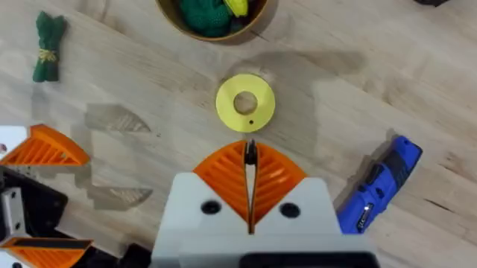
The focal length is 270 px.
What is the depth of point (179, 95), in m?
0.423
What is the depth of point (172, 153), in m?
0.444
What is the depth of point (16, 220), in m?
0.315
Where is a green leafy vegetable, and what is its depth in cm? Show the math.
Location: (48, 45)
Edge pixels: (47, 80), (51, 16)
Apparent span = √((51 - 47)² + (80 - 16)²) = 64 px
Physical span ≈ 9.2 cm
Depth = focal length × physical span / apparent span = 270 × 9.2 / 64 = 38.8 cm
